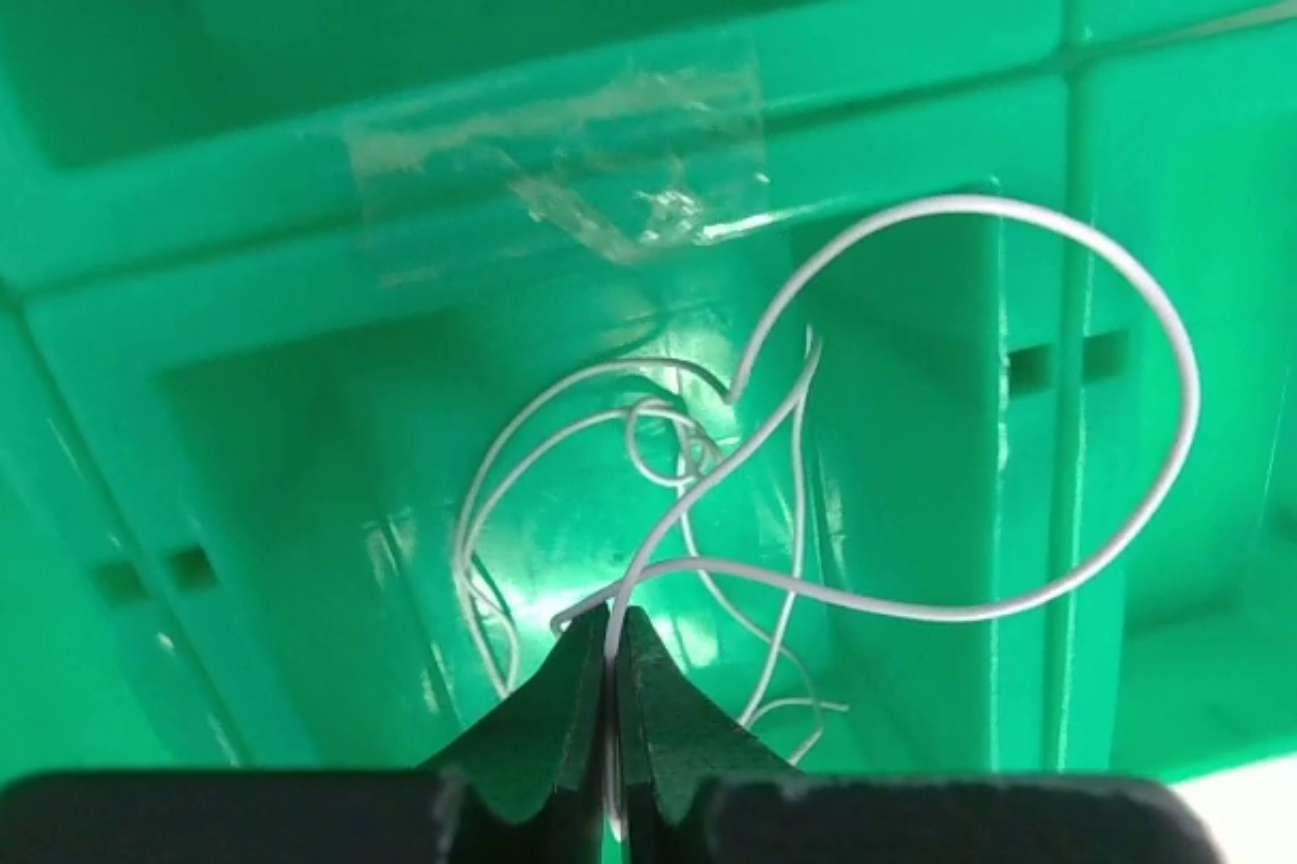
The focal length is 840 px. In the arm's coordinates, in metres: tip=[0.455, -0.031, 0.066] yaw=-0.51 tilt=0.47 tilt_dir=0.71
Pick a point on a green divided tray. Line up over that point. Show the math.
Green divided tray: at (109, 137)
Spot straight below the gripper: (577, 513)
Gap right in the picture ≈ -0.061 m
Gap up in the picture ≈ 0.080 m
Picture right, in the arm's axes = (cos(yaw), sin(yaw)) = (cos(-0.51), sin(-0.51)) = (0.873, -0.488)
Picture up, in the arm's axes = (-sin(yaw), cos(yaw)) = (0.488, 0.873)
Move = gap right * picture right + gap up * picture up = -0.061 * (0.873, -0.488) + 0.080 * (0.488, 0.873) = (-0.014, 0.100) m
New position = tip + move = (0.455, -0.031) + (-0.014, 0.100) = (0.441, 0.069) m
Distance to move = sqrt((-0.014)^2 + 0.100^2) = 0.101 m
Already lined up (within 0.02 m)? 0.101 >= 0.02, so no
